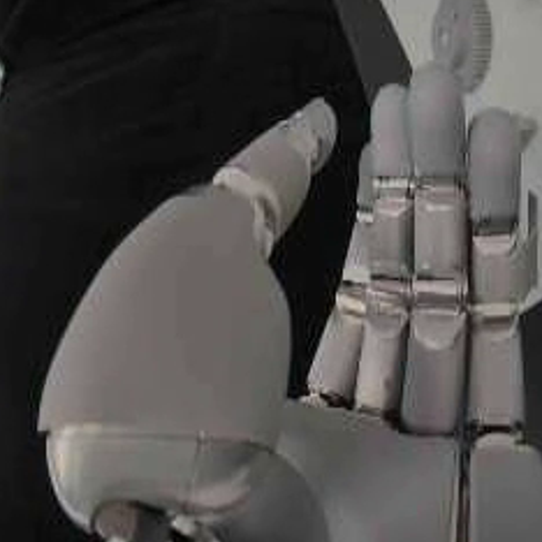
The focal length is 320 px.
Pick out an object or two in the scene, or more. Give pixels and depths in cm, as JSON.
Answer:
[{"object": "gear", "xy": [462, 26], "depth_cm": 15.9}]

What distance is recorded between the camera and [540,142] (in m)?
0.131

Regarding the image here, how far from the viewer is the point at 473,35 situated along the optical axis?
0.154m

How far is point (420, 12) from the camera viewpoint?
0.241 meters

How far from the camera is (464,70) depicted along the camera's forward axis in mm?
172

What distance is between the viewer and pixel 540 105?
0.124 m

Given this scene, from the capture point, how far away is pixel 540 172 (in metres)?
0.137

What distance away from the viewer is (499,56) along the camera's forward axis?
0.486 ft
